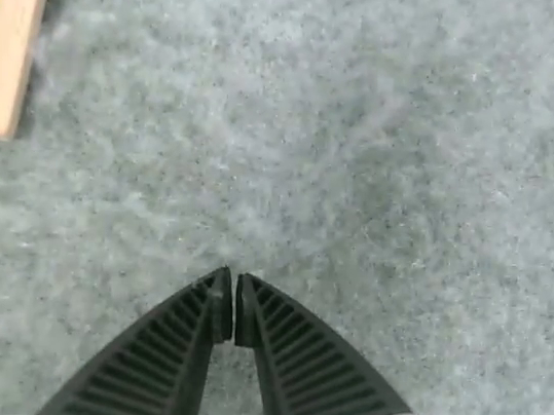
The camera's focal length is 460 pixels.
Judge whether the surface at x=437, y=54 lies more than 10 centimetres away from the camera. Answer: Yes
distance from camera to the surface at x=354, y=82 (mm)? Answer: Around 154 millimetres
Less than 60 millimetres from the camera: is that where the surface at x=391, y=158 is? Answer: No
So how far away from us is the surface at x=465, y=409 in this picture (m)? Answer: Around 0.156 metres
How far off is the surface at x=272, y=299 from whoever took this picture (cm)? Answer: Around 10.9 centimetres
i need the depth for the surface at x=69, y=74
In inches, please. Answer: Around 5.1 inches
